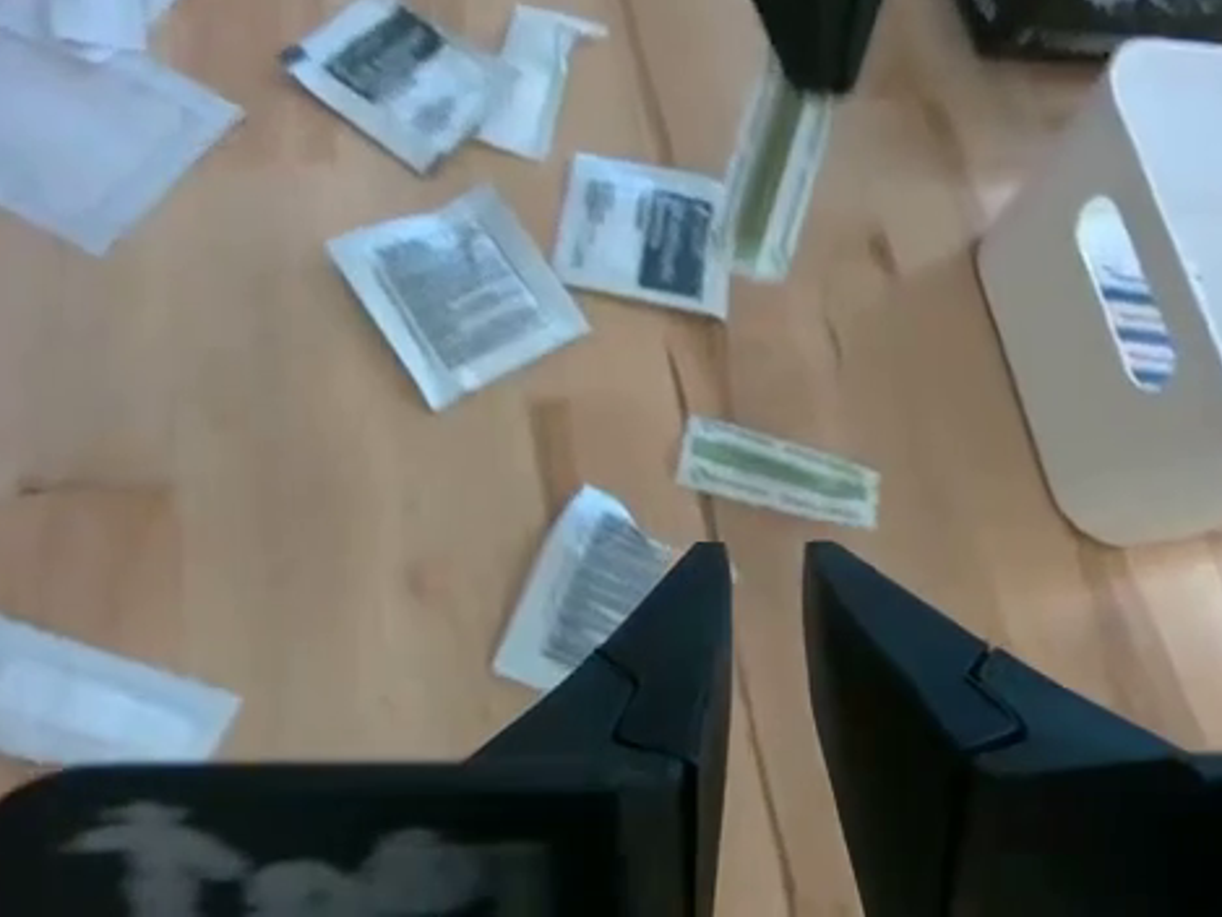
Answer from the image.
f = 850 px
<question>If the aim is to nudge the plain white packet at [45, 699] so it ends up further from the dark-printed square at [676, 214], should the gripper contact the plain white packet at [45, 699] on its left or right side from the camera's perspective?
A: right
B: left</question>
<answer>A</answer>
<question>Suppose a radar at the camera lens pinged once. Would the echo off the dark-printed square arrive before the echo off the plain white packet at [45, 699]?
A: no
B: yes</question>
<answer>A</answer>
<question>Would moving the dark-printed square a bit to the right, as the camera sees it, bring it sideways closer to the plain white packet at [45, 699]?
A: no
B: yes</question>
<answer>A</answer>
<question>Would the dark-printed square need a longer hook than the plain white packet at [45, 699] to pull it in to the camera?
A: no
B: yes</question>
<answer>B</answer>
